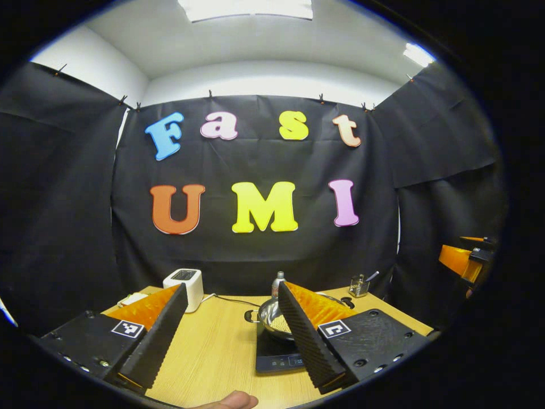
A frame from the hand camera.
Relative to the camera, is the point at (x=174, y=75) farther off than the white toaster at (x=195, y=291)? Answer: yes
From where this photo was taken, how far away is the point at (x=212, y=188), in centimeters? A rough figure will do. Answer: Close to 93 cm.
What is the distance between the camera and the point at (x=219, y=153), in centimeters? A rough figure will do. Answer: Depth: 97 cm.
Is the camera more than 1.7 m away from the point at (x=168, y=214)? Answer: no
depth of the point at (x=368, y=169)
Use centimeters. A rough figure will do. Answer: The point at (x=368, y=169) sits about 104 cm away.
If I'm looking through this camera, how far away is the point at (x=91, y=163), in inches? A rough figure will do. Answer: It's roughly 25 in from the lens.
